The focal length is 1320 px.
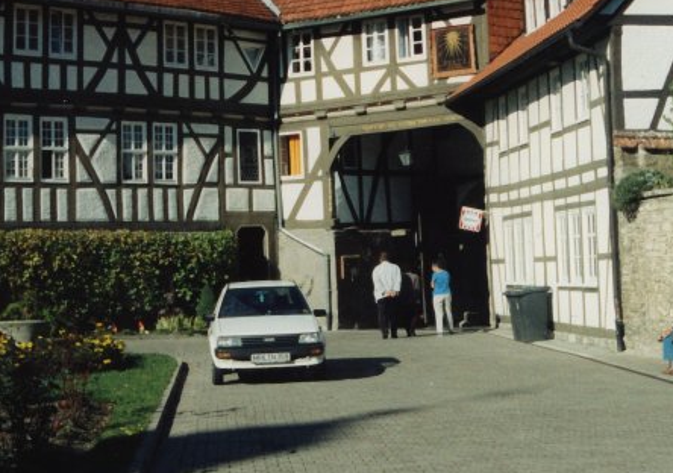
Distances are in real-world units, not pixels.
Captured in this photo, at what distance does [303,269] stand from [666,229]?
14.9m

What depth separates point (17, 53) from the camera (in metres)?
30.1

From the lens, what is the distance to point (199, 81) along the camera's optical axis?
33496mm

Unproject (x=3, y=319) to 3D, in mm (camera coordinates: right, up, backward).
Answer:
(-5767, -1430, -23076)

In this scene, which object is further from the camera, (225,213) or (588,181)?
(225,213)

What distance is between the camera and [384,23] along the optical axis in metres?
33.5

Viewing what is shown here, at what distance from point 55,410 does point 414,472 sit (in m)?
3.34

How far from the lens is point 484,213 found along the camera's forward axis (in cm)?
3156

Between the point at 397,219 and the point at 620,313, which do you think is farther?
the point at 397,219

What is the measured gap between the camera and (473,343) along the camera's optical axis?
87.0 feet

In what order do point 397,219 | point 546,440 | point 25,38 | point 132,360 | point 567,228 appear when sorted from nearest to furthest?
point 546,440, point 132,360, point 567,228, point 25,38, point 397,219

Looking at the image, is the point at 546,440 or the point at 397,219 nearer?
the point at 546,440

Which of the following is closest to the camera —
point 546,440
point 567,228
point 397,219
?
point 546,440

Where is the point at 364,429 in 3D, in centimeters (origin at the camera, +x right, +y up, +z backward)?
(30, -205, -1410)

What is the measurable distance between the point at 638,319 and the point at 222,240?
13191mm

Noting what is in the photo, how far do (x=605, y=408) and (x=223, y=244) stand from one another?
1810 cm

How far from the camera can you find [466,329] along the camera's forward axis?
3210 cm

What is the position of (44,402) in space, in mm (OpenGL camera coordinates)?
(-2579, -1466, -11775)

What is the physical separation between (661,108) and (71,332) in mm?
10657

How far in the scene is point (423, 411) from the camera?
15555mm

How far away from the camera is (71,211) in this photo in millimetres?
30620

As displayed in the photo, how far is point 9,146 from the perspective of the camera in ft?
98.2

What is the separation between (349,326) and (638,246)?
42.9ft
